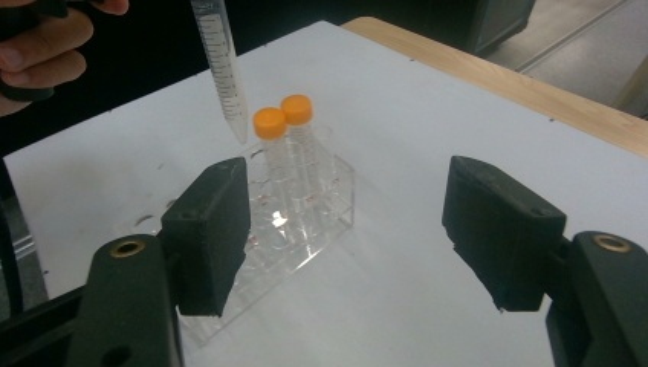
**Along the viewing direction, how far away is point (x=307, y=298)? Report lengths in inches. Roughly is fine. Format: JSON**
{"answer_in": 10}

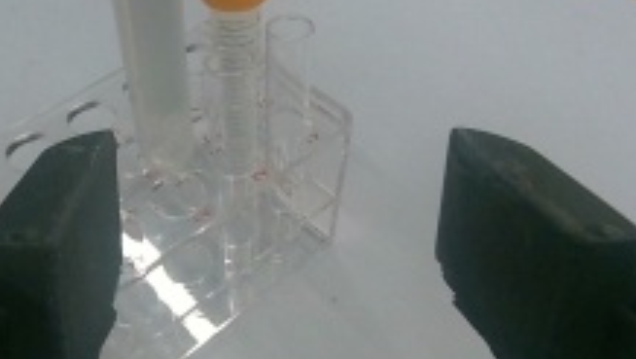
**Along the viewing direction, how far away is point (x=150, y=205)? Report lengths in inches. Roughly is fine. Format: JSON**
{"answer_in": 8}

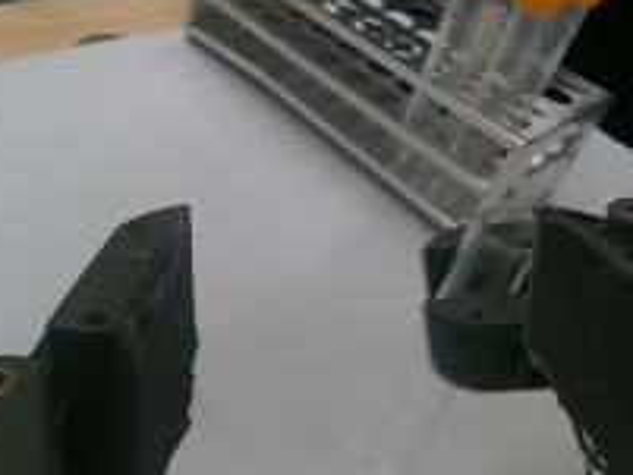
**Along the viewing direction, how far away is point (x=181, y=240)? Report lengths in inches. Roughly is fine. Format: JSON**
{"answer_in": 4}

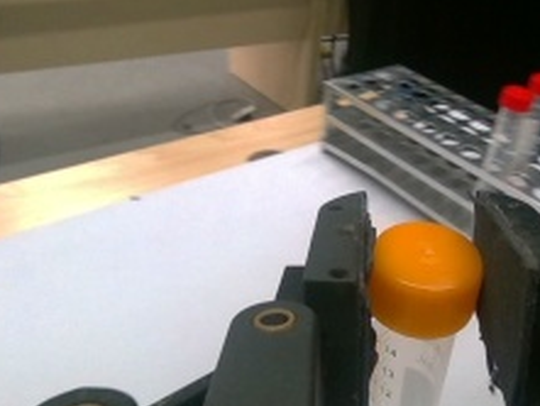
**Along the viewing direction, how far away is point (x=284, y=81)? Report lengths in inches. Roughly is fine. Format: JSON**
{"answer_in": 85}

